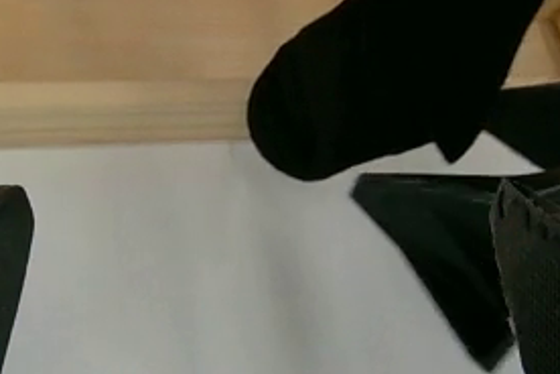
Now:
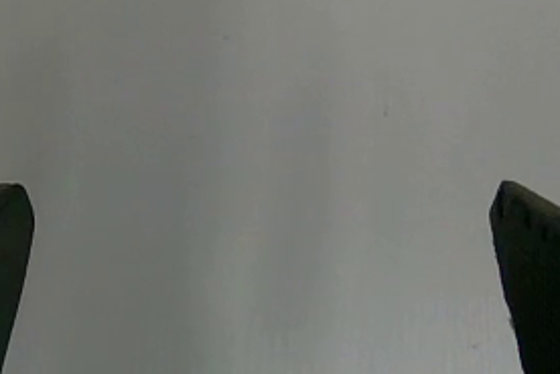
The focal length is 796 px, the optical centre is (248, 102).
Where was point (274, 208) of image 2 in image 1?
out of view
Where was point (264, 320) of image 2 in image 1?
out of view
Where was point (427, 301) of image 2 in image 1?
out of view
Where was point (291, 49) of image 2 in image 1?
out of view
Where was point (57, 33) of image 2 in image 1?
out of view
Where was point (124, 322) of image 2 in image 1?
out of view
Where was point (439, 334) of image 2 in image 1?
out of view
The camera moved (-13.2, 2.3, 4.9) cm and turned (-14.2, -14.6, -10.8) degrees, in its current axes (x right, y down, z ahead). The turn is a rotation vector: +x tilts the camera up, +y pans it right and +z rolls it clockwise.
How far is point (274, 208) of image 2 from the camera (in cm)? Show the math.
Same point in image 1: out of view, so can't triangulate
Estimated depth ≈ 37.2 cm
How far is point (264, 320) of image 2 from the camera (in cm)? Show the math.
Same point in image 1: out of view, so can't triangulate
Estimated depth ≈ 36.0 cm
